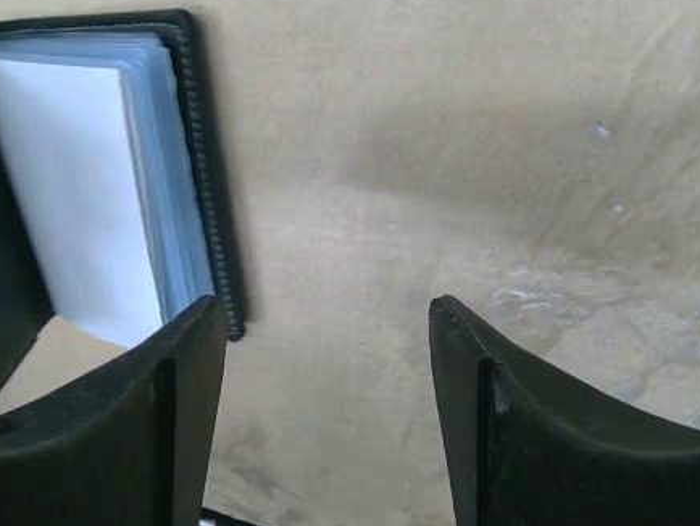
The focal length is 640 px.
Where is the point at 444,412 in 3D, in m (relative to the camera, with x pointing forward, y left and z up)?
(0.135, -0.020, -0.031)

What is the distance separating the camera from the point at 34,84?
0.564 feet

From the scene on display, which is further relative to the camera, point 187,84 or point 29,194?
point 29,194

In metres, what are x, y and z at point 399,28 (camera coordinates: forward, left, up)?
(0.153, -0.012, 0.057)

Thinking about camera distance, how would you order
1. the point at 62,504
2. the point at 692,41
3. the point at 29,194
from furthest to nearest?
the point at 29,194 > the point at 692,41 > the point at 62,504

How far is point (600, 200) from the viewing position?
0.156 meters

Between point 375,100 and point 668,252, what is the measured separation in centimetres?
8.2

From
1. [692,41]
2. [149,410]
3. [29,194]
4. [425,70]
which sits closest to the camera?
[149,410]

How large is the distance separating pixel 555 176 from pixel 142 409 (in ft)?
0.374

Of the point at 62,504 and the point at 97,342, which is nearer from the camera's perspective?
the point at 62,504

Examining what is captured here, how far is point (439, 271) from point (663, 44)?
0.079m

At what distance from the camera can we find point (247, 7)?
0.536 ft

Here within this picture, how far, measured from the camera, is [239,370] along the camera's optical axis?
22.8 cm

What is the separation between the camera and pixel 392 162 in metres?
0.170

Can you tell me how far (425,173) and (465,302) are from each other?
0.131ft

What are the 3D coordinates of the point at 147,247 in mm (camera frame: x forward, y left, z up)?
(187, 60, 5)

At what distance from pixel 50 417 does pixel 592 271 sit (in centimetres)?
13.4

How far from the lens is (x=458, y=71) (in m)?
0.153

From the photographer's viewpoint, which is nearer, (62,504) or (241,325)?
(62,504)

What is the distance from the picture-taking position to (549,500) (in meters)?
0.071

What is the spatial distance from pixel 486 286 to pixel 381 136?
0.166 feet

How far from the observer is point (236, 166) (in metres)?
0.188

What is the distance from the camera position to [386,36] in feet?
0.508
